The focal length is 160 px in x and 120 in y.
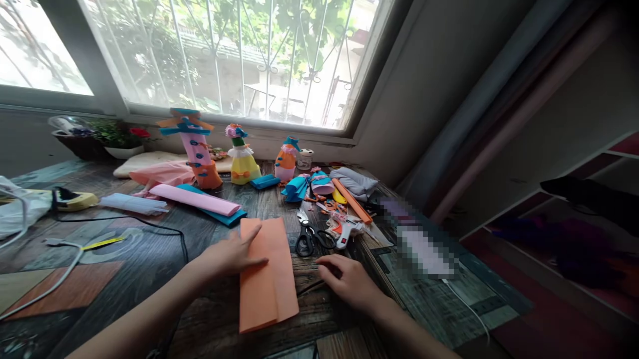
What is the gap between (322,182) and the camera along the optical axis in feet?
1.869

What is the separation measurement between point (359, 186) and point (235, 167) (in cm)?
45.4

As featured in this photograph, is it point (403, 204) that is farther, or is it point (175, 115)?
point (403, 204)

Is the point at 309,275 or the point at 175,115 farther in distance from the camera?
the point at 175,115

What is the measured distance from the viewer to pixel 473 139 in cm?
70.4

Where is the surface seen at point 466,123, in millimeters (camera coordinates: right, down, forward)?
(642, -315, 680)

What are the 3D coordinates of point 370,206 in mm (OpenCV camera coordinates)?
(184, 138, 558)

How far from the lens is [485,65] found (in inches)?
27.72

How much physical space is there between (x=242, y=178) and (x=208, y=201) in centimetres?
15.1

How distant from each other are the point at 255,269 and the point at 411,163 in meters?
1.141

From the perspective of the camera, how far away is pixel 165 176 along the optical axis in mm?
461

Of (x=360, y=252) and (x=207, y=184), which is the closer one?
(x=360, y=252)

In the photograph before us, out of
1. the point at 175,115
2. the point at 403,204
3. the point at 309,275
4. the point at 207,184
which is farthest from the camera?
the point at 403,204

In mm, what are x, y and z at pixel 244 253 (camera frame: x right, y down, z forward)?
(-131, 178, 275)

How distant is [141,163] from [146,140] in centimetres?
14.2

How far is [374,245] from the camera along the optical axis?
413 millimetres

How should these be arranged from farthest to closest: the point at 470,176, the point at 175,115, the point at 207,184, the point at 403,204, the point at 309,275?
the point at 470,176
the point at 403,204
the point at 207,184
the point at 175,115
the point at 309,275

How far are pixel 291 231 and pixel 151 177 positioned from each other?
0.450m

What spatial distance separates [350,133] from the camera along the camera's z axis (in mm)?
824

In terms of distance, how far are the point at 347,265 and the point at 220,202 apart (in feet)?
1.176

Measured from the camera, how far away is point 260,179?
0.564 m

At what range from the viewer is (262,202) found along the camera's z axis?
1.616 feet

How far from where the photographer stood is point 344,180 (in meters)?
0.641
